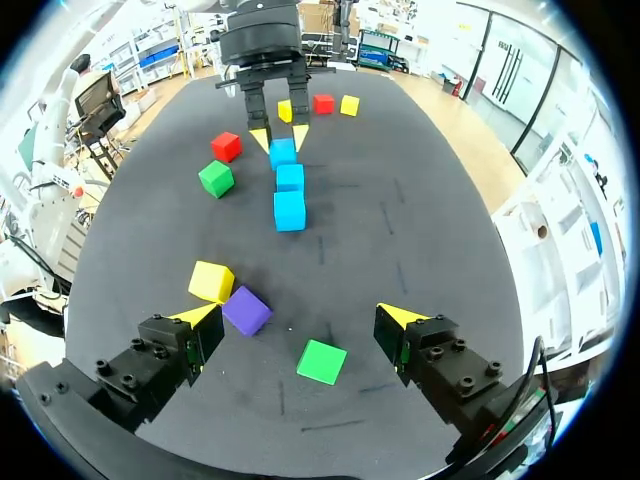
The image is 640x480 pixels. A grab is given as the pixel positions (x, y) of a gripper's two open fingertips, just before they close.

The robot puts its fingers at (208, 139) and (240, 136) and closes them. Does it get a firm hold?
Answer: No

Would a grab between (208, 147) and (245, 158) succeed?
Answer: Yes

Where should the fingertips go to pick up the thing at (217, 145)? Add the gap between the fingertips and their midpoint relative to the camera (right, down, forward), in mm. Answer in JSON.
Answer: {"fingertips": [[208, 165], [245, 138]], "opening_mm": 74, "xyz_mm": [-116, -120, 280]}

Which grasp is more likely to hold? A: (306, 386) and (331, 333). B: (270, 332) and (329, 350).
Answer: A

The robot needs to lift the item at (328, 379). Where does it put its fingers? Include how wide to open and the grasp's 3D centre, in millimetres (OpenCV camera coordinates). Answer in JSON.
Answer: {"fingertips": [[290, 349], [347, 369]], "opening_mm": 53, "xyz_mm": [10, 108, 156]}

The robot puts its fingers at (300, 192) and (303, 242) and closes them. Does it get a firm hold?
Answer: Yes

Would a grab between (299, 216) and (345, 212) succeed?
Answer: No

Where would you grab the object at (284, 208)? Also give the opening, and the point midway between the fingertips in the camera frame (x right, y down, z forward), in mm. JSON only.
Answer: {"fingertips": [[266, 217], [313, 214]], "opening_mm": 51, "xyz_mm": [-18, -18, 226]}

